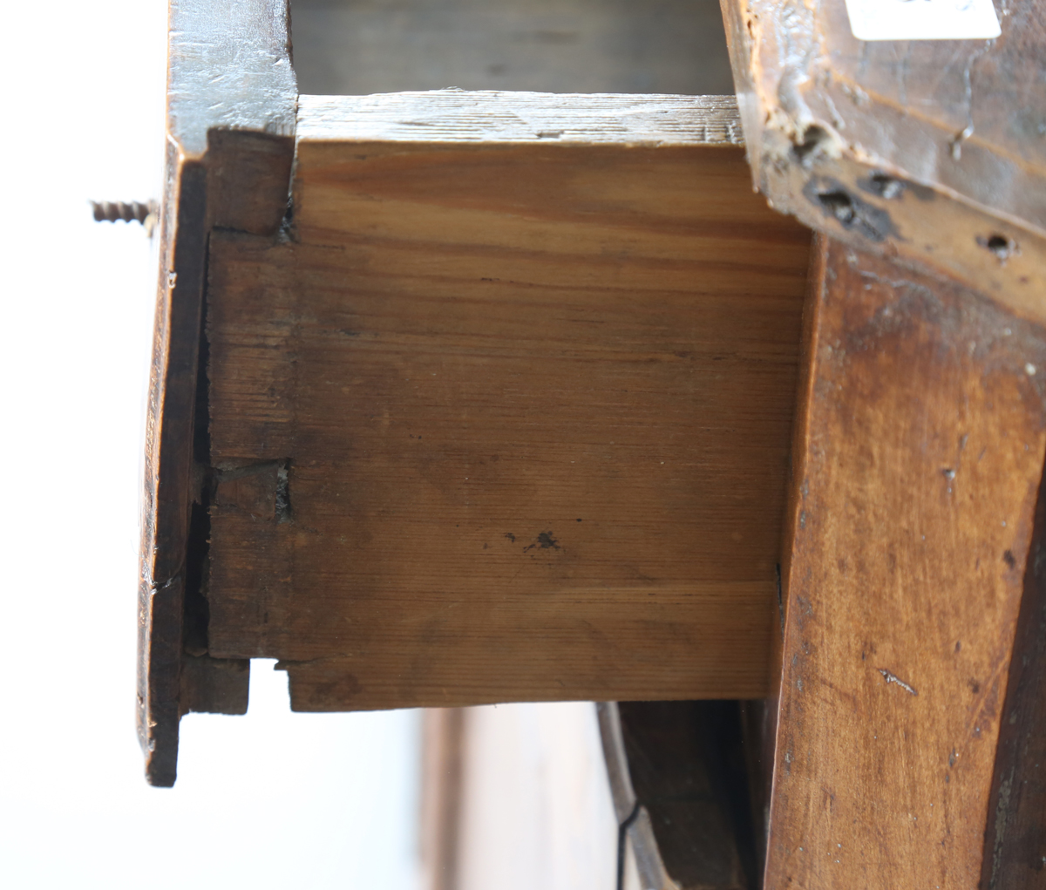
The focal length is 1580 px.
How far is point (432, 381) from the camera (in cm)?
26.5
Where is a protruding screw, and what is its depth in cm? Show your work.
Location: (125, 213)
Edge pixels: (91, 207), (155, 215)
Size in pixels = sqrt((155 - 91)**2 + (215 - 207)**2) = 64 px
Actual size ~ 1.4 cm
Depth = focal length * actual size / size in pixels = 1580 * 1.4 / 64 = 34.6 cm
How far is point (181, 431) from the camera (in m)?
0.26
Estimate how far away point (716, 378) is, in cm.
26.8
